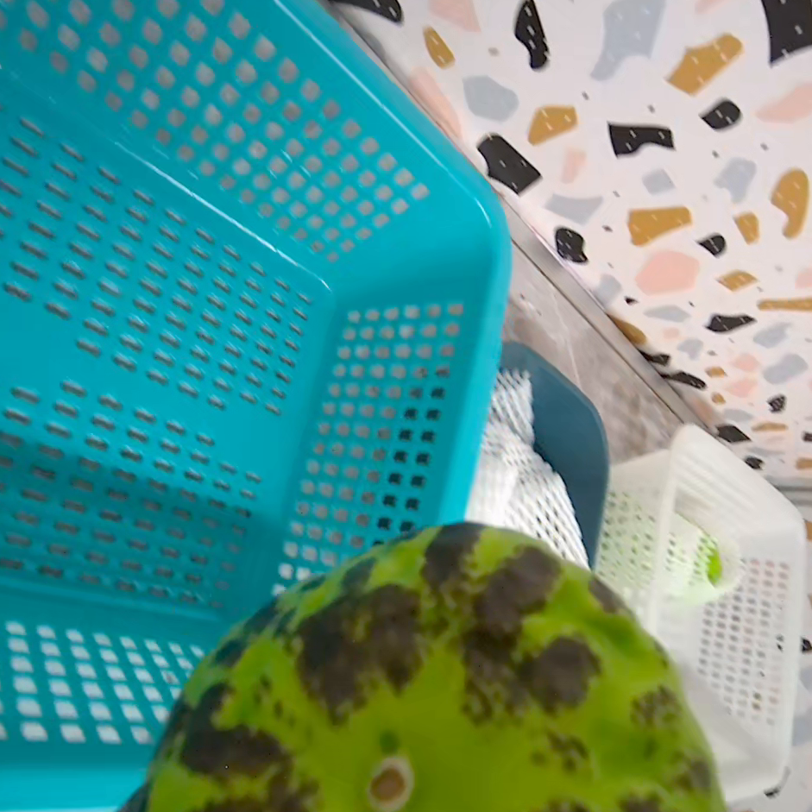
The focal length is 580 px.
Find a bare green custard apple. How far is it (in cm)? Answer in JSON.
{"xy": [432, 771], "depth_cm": 5.9}
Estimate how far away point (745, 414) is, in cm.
70.0
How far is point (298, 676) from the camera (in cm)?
6.4
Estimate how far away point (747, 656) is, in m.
0.632
